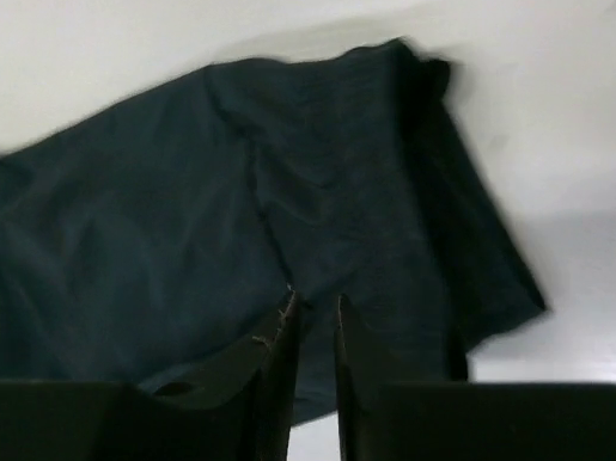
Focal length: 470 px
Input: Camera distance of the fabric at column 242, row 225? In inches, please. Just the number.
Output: 10.8
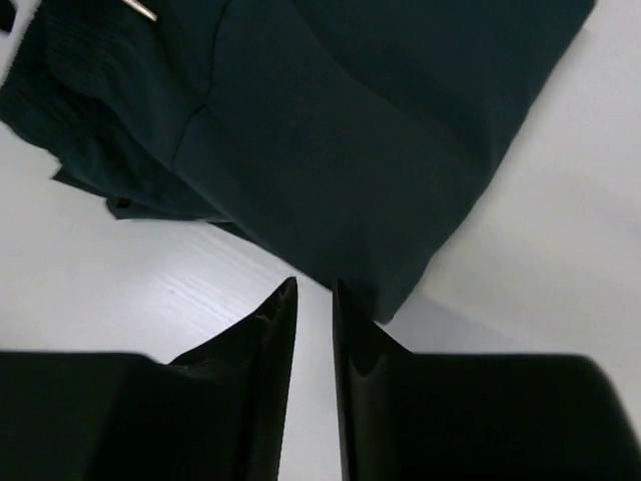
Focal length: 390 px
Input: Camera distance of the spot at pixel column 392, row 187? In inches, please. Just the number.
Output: 7.8
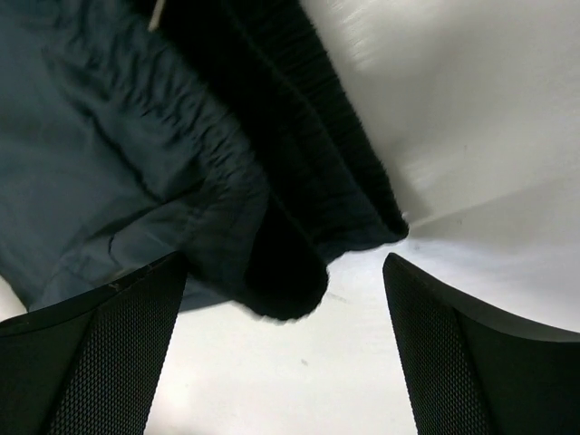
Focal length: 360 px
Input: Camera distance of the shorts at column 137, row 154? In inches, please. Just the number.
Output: 6.8
